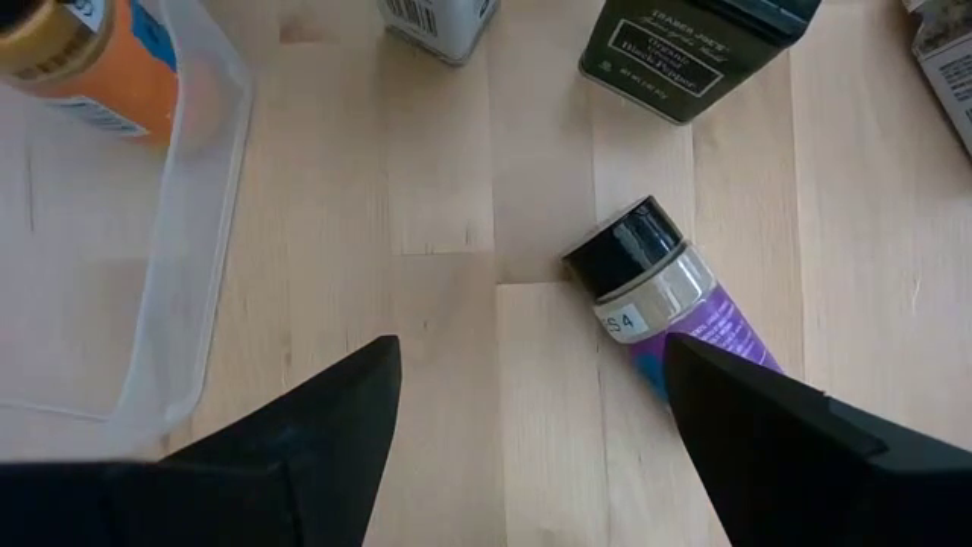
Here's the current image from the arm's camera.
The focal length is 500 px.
(1) Along the direction of approach, how far does the black box at (691, 47) lie ahead of the tips? Give it in cm. Reply in plain English.
Solution: Approx. 9.3 cm.
(2) Is the orange label at (99, 69) right of the gripper or left of it? Reply in plain English.
Solution: Left, as far as I can tell.
(3) Relative to the gripper's current aim, how far over and up or down is the black box at (691, 47)? Give it in cm. Reply in plain English.
Solution: Shift 6.2 cm right and 6.9 cm up.
(4) If the gripper were to line up with the purple jar at (669, 297), would it shift left or right? Reply in plain English.
Solution: The purple jar at (669, 297)? right.
(5) The purple jar at (669, 297): how far in front of the fingers, along the direction the hand points? Give it in cm. Reply in plain English.
Solution: Something like 7.1 cm.
